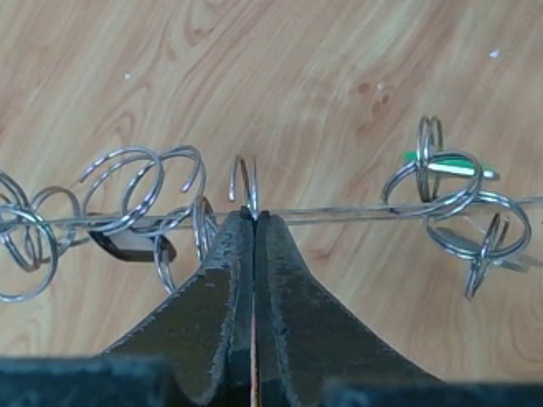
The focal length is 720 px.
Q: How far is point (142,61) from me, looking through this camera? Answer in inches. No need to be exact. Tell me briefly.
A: Seen from the camera, point (142,61) lies at a depth of 14 in.
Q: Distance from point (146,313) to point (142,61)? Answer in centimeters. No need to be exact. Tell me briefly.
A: The direct distance between point (142,61) and point (146,313) works out to 13 cm.
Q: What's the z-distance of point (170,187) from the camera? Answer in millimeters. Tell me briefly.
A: The distance between the lens and point (170,187) is 358 mm.
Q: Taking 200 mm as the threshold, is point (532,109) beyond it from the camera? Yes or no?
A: Yes
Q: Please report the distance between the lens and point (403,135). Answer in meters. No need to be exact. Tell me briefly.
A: Along the camera's viewing axis, point (403,135) is 0.32 m out.
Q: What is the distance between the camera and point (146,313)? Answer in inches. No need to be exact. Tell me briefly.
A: The estimated depth of point (146,313) from the camera is 14 in.
